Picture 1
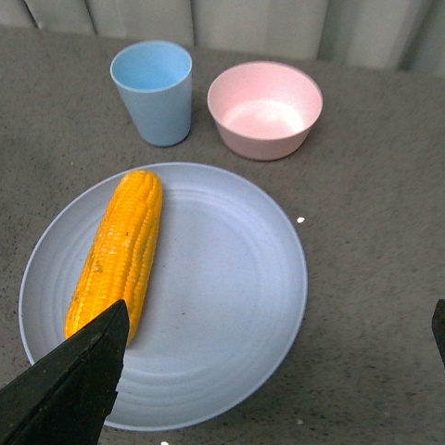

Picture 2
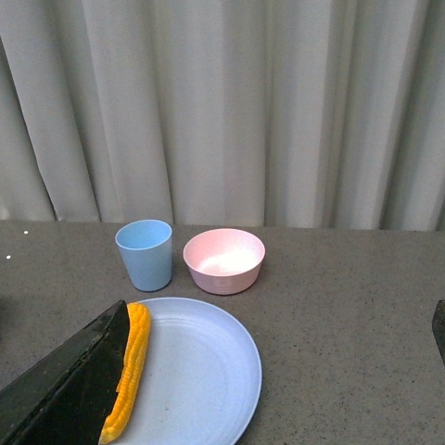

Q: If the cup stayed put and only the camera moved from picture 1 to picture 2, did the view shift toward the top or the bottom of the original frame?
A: the top
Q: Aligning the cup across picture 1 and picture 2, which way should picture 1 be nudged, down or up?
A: down
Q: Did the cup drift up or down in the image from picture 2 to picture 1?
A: up
